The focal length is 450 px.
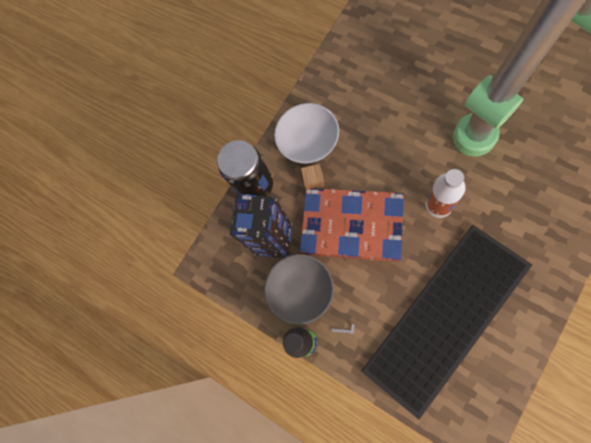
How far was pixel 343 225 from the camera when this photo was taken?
90.3 cm

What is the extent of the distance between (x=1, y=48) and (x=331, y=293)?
229.3cm

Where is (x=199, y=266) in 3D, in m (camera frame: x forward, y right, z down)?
(0.950, -0.205, 0.095)

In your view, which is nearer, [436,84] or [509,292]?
[509,292]

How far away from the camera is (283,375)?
1.635 meters

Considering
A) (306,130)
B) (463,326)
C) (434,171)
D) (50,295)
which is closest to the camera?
(463,326)

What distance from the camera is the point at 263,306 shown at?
2.977 feet

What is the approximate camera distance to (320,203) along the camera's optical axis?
922 millimetres

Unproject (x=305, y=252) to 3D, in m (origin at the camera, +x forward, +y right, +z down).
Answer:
(0.901, 0.020, 0.062)

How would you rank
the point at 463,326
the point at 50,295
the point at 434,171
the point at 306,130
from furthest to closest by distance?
the point at 50,295
the point at 306,130
the point at 434,171
the point at 463,326

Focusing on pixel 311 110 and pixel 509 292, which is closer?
pixel 509 292

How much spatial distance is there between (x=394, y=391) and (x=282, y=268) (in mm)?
313

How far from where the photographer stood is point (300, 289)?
0.901 m

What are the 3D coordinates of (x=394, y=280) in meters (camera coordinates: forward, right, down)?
(0.883, 0.196, 0.116)

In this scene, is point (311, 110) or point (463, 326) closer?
point (463, 326)

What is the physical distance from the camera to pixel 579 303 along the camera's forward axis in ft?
5.089

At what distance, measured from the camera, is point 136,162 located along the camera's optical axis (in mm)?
1952

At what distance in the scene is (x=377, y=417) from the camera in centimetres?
155.3

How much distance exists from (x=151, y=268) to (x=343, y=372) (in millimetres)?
1181

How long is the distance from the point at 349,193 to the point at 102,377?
1355 millimetres

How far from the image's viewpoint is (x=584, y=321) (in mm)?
1534

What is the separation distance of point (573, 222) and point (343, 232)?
44.3cm

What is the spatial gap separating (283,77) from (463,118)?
3.914 ft
